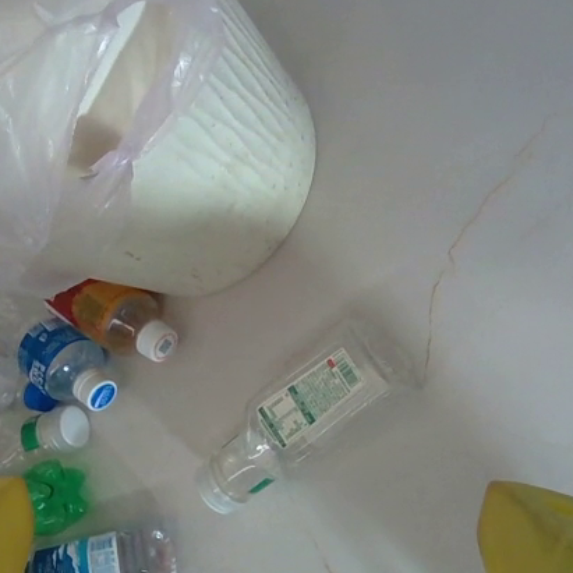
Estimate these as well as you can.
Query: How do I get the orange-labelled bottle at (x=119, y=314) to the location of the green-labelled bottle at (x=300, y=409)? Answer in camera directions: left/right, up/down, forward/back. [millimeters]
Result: Right 136 millimetres, then down 57 millimetres, then back 111 millimetres
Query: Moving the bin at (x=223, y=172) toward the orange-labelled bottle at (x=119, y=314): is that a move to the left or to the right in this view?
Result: Left
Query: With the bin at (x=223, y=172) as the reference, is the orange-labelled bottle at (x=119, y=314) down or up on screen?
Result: Down
